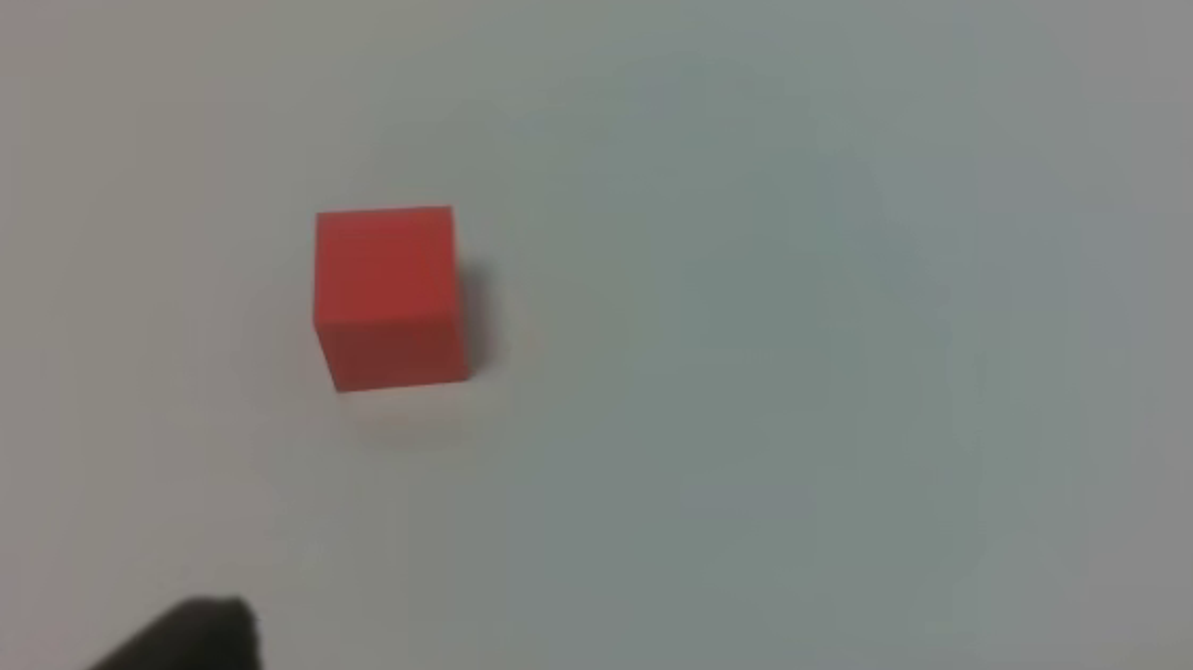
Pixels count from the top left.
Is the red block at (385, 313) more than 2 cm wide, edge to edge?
Yes.
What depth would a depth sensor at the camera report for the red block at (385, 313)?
Roughly 37.1 cm from the viewpoint.
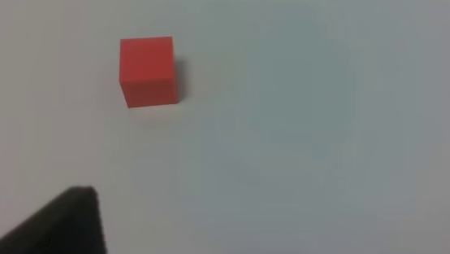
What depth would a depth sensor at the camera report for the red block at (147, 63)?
Roughly 37.8 cm from the viewpoint.
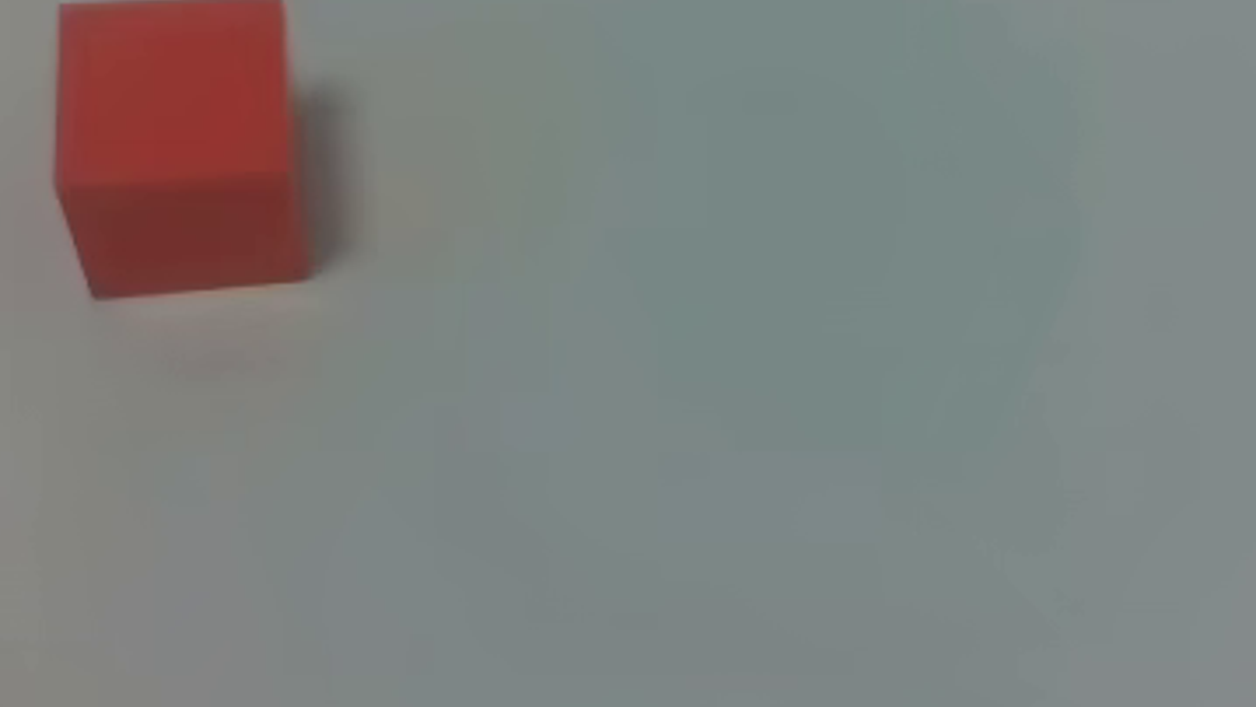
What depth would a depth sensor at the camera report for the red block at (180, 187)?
Roughly 37.3 cm from the viewpoint.
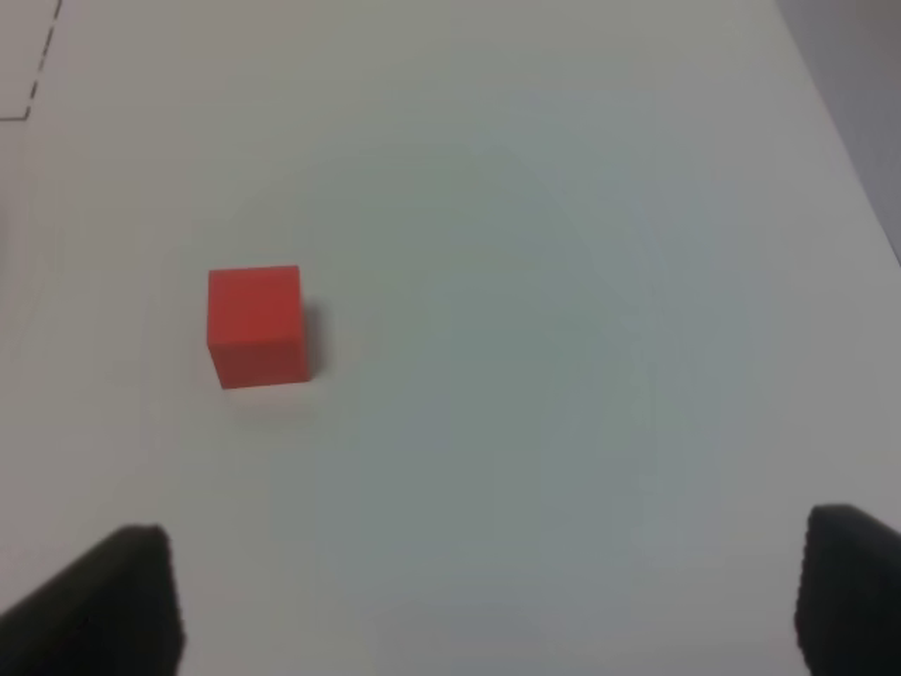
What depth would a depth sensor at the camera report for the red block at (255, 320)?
Roughly 37.6 cm from the viewpoint.
